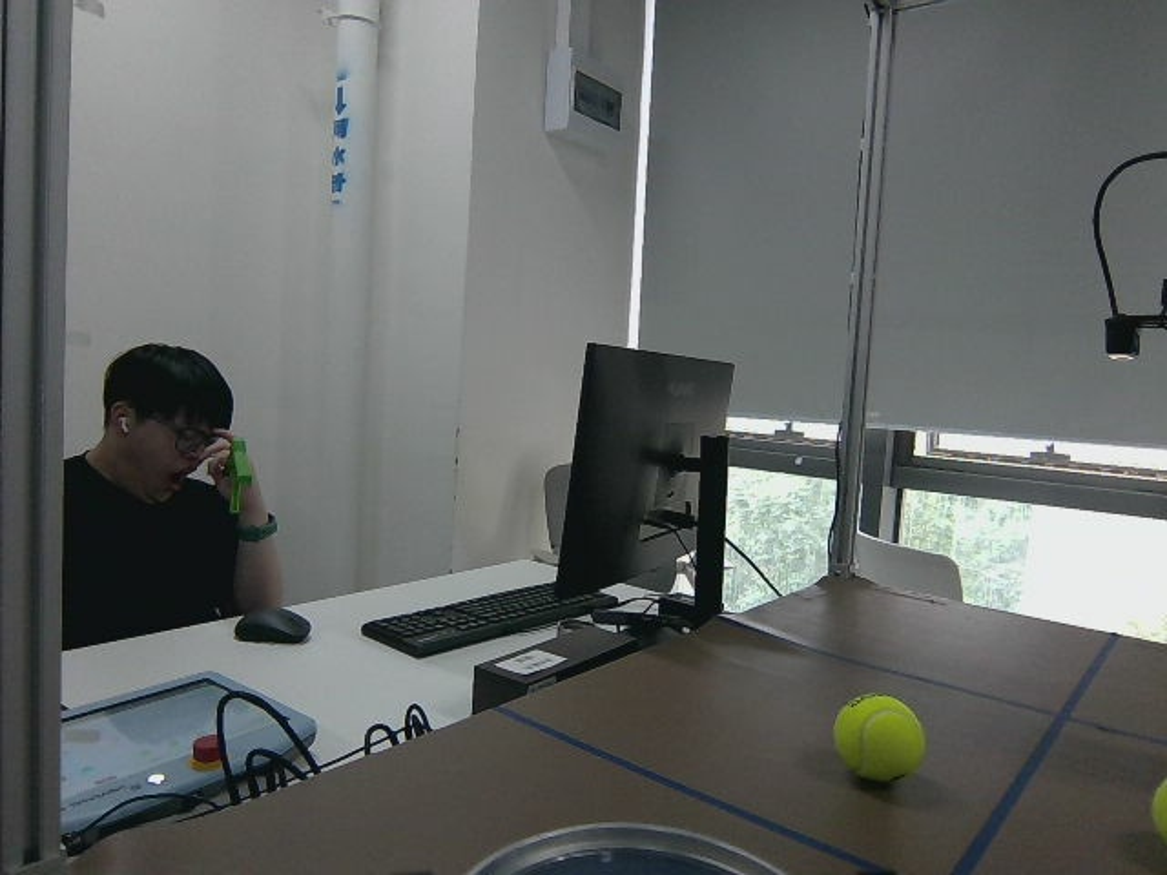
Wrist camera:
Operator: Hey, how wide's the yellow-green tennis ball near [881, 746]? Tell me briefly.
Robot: About 66 millimetres across.
